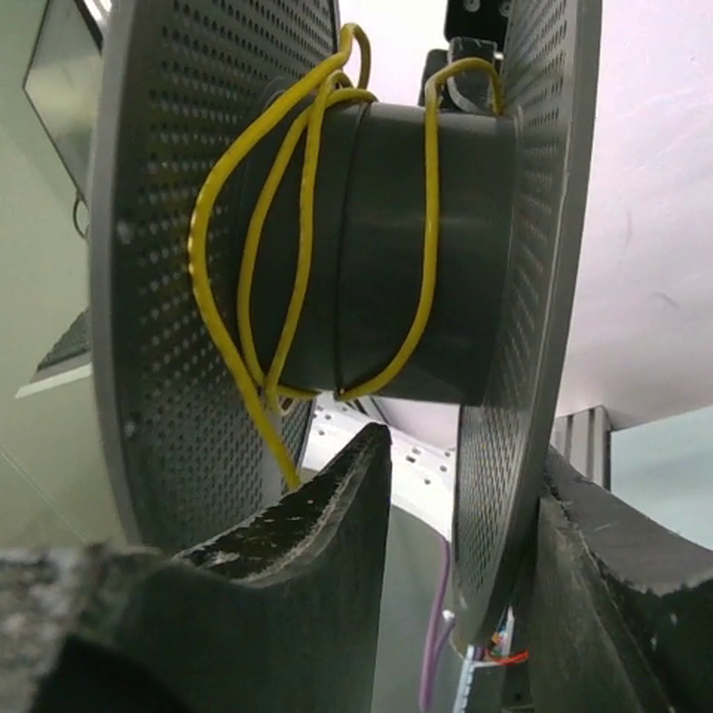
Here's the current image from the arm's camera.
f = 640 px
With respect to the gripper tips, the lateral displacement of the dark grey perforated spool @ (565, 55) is 1.8 centimetres right.
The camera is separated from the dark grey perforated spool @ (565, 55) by 9.6 centimetres.
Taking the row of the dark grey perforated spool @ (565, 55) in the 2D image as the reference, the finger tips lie below it.
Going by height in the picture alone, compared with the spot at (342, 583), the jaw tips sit higher.
